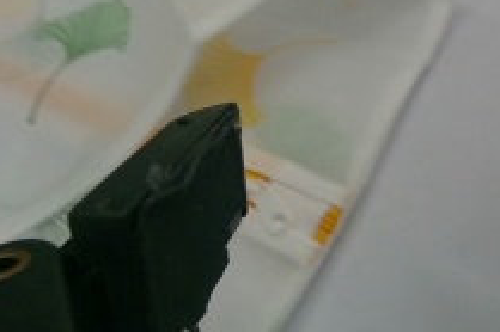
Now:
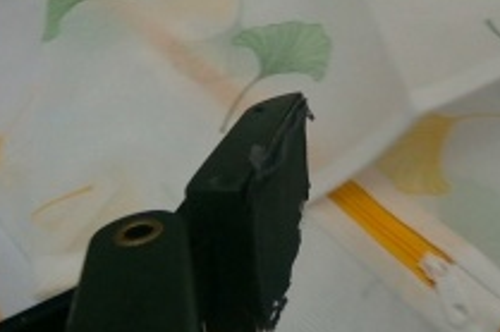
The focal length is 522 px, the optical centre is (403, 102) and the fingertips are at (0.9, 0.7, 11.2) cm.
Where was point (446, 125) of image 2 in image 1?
[253, 62]
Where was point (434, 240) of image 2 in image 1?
[251, 165]
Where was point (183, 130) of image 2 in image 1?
out of view
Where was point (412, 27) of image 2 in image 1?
out of view
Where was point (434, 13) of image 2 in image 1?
out of view
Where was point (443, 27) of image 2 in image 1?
out of view
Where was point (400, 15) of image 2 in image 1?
out of view
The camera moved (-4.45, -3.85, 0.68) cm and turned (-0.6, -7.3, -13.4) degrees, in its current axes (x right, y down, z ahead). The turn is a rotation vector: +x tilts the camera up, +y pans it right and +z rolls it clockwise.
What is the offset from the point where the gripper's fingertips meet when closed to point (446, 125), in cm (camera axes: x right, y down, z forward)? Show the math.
Match in image 1: (253, 62)
Lens distortion: small
With the camera's turn undone = (253, 62) rotated by (0.6, 7.3, 13.4) degrees = (336, 32)
Disparity in x = 336 - 446 = -110 px
Pixels from centre = 336 - 403 = -67 px
Depth = (focal length * move right - pixels from centre * move ahead) / disparity = (522 * (-4.45) - (-67) * 0.68) / (-110) = (-2322.9 - (-45.56)) / (-110) = -2277.34 / (-110) = 20.7 cm
Right of the camera = (x - centre x) * depth / focal length = (446 - 403) * 20.7 / 522 = 1.7 cm
Down from the camera = (y - centre y) * depth / focal length = (125 - 102) * 20.7 / 522 = 0.9 cm
Offset = (right, down, depth) - fingertips = (1.7, 0.9, 20.7) - (0.9, 0.7, 11.2) = (0.8, 0.2, 9.5) cm
Would closing now pinch that exact spot? no
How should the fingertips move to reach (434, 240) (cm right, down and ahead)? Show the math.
Match in image 1: (251, 165)
Lens distortion: small
With the camera's turn undone = (251, 165) rotated by (0.6, 7.3, 13.4) degrees = (311, 130)
Disparity in x = 311 - 434 = -123 px
Pixels from centre = 311 - 403 = -92 px
Depth = (focal length * move right - pixels from centre * move ahead) / disparity = (522 * (-4.45) - (-92) * 0.68) / (-123) = (-2322.9 - (-62.56)) / (-123) = -2260.34 / (-123) = 18.4 cm
Right of the camera = (x - centre x) * depth / focal length = (434 - 403) * 18.4 / 522 = 1.1 cm
Down from the camera = (y - centre y) * depth / focal length = (240 - 102) * 18.4 / 522 = 4.9 cm
Offset = (right, down, depth) - fingertips = (1.1, 4.9, 18.4) - (0.9, 0.7, 11.2) = (0.2, 4.2, 7.2) cm
Would closing now pinch that exact spot? no
